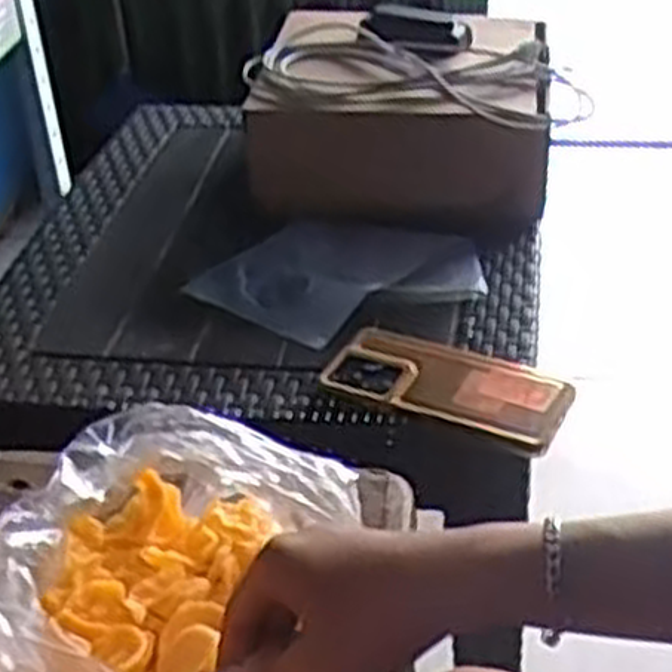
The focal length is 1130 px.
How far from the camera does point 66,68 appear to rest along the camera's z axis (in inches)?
78.17

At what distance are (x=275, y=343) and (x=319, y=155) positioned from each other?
22.7 centimetres

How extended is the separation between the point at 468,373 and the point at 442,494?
0.089m

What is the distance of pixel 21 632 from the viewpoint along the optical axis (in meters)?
0.483

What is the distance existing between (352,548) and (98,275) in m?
0.558

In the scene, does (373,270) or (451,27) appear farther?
(451,27)

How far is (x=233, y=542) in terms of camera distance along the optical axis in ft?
2.120

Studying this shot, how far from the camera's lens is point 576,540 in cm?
43.9

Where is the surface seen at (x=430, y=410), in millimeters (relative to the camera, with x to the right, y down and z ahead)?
(65, 51, 771)

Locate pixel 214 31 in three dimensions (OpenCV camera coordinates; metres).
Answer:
(-0.207, -0.523, 1.993)

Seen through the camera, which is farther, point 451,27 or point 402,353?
point 451,27

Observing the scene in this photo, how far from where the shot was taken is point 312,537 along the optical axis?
1.552ft

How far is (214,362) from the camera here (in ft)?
2.734

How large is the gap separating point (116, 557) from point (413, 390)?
235 millimetres

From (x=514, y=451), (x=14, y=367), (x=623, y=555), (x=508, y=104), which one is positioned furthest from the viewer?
(x=508, y=104)

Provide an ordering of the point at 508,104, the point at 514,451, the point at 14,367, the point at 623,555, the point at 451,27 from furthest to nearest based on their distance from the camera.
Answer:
the point at 451,27 → the point at 508,104 → the point at 14,367 → the point at 514,451 → the point at 623,555

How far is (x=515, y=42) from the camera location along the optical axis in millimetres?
1021

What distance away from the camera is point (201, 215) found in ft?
3.237

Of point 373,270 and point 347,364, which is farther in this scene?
point 373,270

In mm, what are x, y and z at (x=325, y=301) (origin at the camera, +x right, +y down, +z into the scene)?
(-7, -26, 886)

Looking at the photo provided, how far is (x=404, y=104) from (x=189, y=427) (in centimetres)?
44.3

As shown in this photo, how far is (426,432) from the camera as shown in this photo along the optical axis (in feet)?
2.550

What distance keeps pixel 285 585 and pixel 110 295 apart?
1.708 feet
